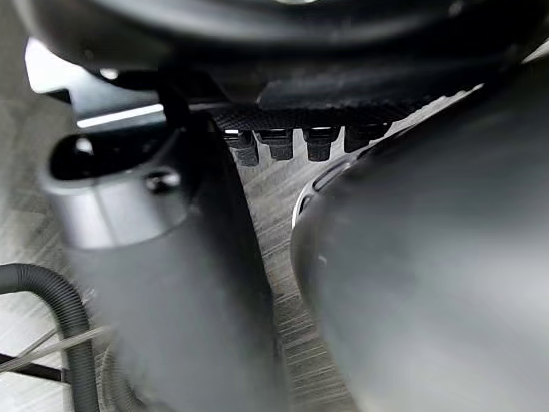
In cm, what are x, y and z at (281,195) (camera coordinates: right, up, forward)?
(1.8, 2.5, 76.1)

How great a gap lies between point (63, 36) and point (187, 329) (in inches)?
2.17

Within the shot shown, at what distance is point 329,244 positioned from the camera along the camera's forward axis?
6.9 cm

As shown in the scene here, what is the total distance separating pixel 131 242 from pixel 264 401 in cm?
5.5

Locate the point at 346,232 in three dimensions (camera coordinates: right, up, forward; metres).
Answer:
(0.016, -0.006, 0.066)

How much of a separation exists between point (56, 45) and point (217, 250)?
0.140 feet

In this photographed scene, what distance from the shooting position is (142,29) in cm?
4.5

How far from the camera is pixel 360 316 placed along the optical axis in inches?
2.35

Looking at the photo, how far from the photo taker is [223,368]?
0.228 ft

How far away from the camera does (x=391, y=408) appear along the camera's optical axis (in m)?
0.06

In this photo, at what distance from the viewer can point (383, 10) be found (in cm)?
4.2

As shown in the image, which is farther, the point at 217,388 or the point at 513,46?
the point at 217,388

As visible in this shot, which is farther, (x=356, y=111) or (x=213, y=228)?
(x=356, y=111)

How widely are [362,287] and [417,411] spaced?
25 millimetres

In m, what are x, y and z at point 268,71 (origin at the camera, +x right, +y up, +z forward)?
(-0.001, 0.023, 0.052)

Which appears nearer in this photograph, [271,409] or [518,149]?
[518,149]

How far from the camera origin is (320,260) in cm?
7.1

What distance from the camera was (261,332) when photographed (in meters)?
0.07

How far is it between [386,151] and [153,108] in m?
0.05

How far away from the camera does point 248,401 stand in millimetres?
75

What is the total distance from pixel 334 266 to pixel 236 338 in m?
0.03
